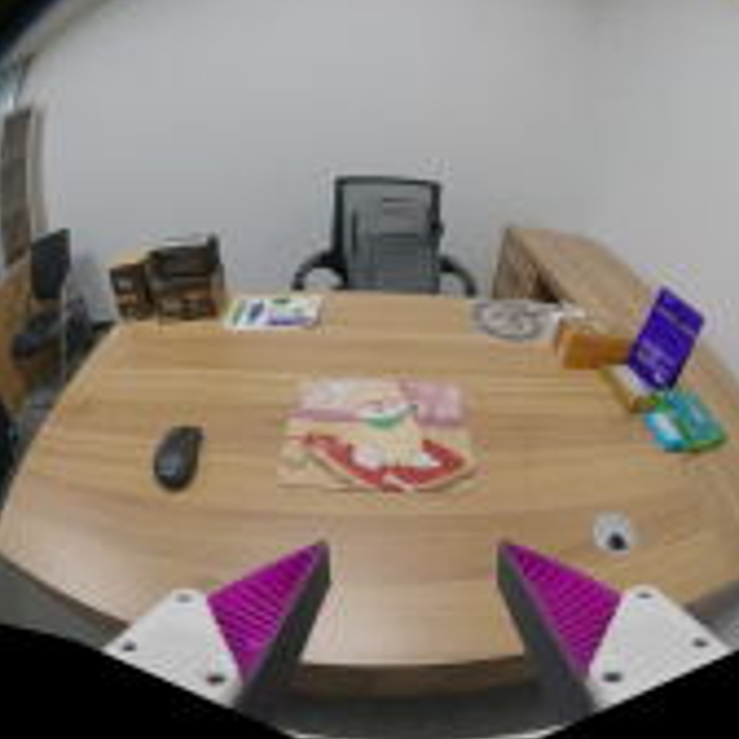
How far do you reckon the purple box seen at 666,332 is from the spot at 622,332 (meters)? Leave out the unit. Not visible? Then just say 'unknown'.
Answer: 0.097
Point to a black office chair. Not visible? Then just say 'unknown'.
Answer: 384,235
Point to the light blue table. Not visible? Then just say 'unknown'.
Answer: unknown
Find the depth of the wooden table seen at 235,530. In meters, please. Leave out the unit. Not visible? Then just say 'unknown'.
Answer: 0.404
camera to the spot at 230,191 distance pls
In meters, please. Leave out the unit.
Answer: 1.702
